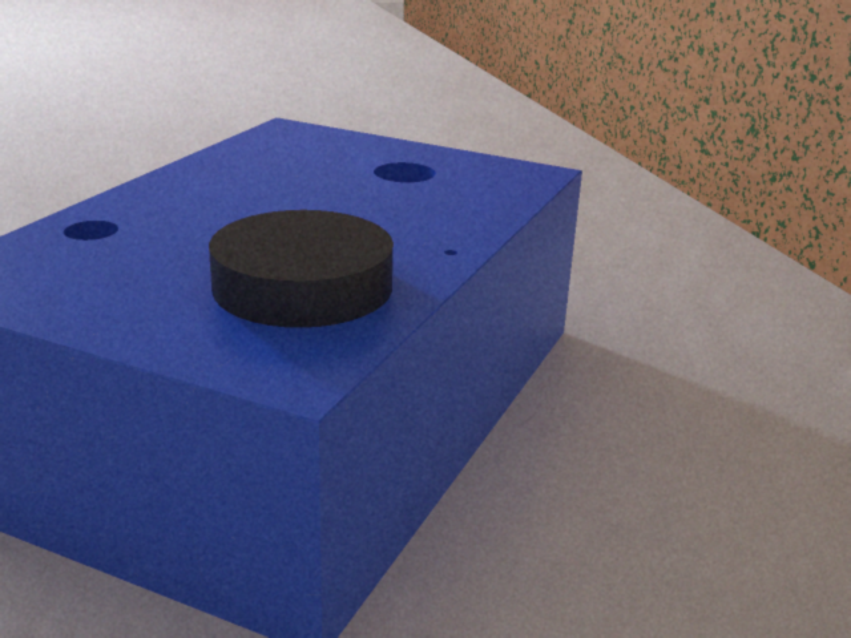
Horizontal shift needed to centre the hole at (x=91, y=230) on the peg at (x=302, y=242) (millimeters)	81
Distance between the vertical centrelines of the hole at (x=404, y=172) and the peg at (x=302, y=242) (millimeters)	109
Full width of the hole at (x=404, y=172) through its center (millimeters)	24
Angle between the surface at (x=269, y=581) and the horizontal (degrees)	90
